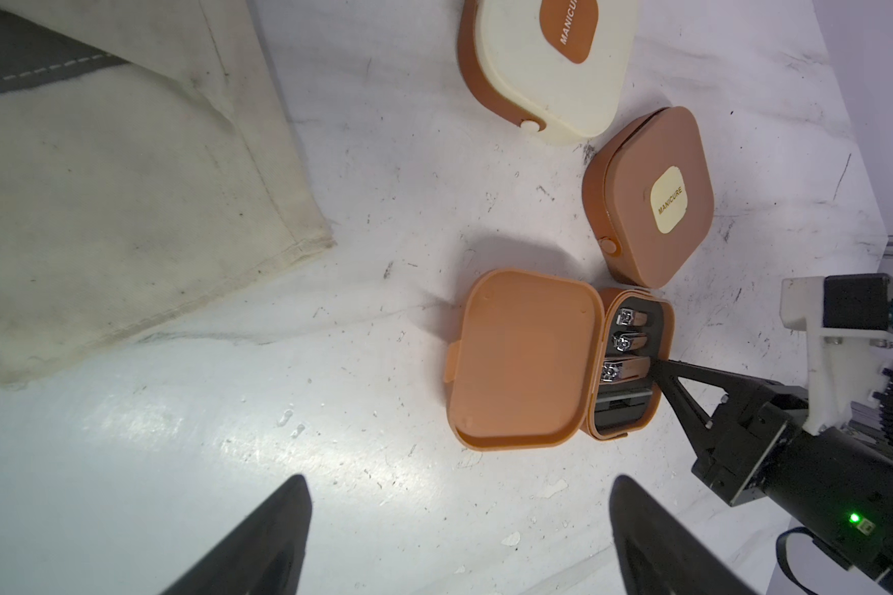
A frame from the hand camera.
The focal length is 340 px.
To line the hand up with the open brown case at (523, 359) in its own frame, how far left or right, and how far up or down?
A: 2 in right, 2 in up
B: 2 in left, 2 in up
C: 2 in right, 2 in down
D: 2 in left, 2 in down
C
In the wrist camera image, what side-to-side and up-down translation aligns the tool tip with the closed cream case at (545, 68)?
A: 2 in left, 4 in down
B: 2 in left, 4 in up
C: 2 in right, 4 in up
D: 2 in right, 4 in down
C
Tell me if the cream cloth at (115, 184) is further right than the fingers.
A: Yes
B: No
B
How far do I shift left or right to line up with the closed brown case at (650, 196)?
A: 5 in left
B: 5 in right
B
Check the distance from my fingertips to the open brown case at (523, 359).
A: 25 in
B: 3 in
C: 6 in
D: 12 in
C
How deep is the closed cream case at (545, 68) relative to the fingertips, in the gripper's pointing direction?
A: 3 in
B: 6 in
B
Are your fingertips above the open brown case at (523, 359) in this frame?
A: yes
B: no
B
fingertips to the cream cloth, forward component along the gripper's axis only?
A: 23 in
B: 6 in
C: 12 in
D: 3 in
D
